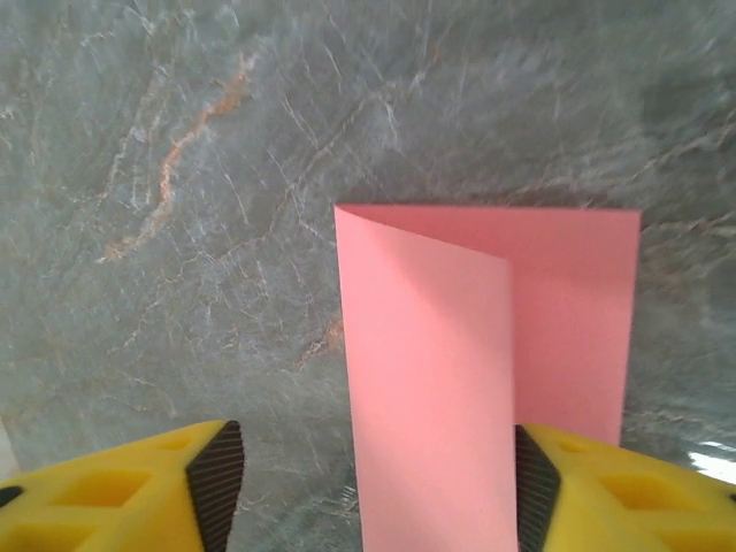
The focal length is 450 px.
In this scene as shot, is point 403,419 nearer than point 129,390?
Yes

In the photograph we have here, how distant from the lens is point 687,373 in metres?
0.110

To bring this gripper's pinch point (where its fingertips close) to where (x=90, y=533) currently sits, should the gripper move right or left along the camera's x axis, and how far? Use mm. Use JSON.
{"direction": "left", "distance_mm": 37}

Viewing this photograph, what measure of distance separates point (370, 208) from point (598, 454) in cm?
9.8

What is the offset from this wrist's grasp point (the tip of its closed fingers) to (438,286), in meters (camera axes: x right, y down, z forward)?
(0.020, -0.031, 0.046)

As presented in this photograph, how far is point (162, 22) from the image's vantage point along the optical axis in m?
0.182

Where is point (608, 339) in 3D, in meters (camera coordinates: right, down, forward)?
(0.062, 0.018, 0.117)

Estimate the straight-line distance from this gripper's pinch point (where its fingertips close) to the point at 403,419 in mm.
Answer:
73

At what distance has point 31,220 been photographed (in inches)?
12.29

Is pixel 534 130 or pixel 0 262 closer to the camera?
pixel 534 130

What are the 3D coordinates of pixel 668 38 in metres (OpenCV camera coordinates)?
(0.063, -0.050, 0.095)

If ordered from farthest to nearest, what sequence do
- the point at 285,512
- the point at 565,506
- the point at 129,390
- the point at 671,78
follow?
1. the point at 129,390
2. the point at 285,512
3. the point at 671,78
4. the point at 565,506

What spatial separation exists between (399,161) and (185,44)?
10.8cm

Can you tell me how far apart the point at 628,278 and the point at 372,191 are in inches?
3.10

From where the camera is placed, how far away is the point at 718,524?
0.187 feet

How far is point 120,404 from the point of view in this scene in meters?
0.313

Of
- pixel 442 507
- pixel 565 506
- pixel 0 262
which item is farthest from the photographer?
pixel 0 262

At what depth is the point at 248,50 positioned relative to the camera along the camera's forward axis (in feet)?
0.527

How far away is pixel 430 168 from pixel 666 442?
3.86 inches

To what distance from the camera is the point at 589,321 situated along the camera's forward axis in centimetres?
11.8

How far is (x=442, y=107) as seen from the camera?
12.7cm

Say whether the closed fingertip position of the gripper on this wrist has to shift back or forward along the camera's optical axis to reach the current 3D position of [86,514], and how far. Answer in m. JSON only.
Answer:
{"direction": "back", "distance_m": 0.035}

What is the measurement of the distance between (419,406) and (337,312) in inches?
1.80

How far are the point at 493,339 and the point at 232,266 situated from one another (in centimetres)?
12.0

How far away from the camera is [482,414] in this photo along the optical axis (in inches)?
5.57

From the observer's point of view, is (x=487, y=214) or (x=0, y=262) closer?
(x=487, y=214)

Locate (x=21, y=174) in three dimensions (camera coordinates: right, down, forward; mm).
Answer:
(-238, -66, 302)
